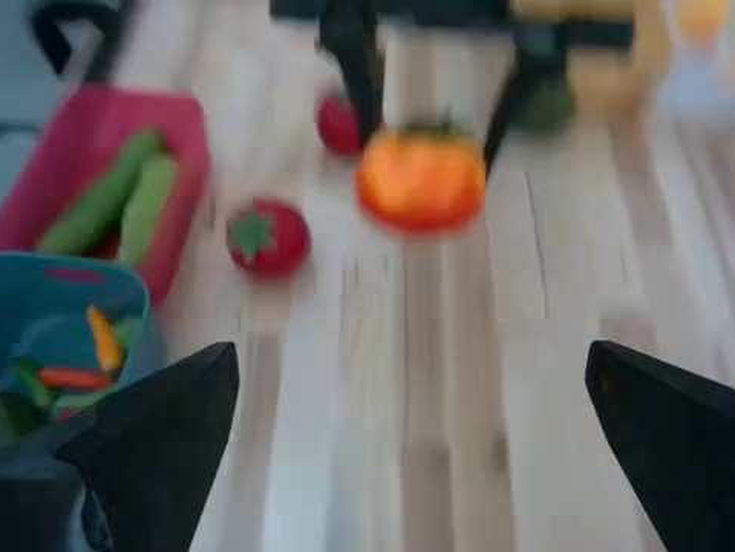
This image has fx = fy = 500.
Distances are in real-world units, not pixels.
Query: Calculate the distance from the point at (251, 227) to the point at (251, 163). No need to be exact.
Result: roughly 5 inches
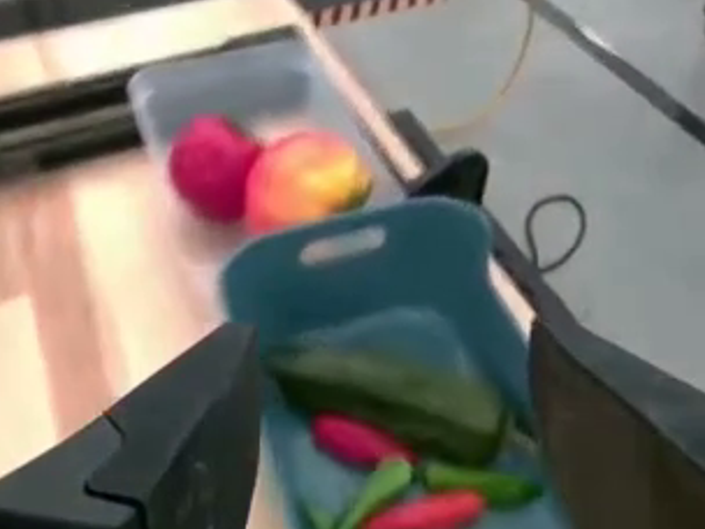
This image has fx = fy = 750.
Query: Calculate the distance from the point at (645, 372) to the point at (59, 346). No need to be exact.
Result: roughly 15 inches
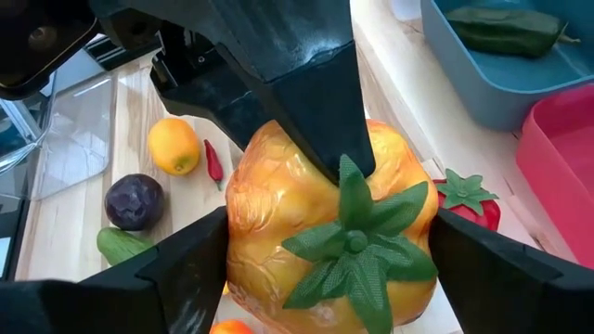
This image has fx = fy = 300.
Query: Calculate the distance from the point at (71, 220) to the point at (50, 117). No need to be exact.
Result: roughly 9 inches
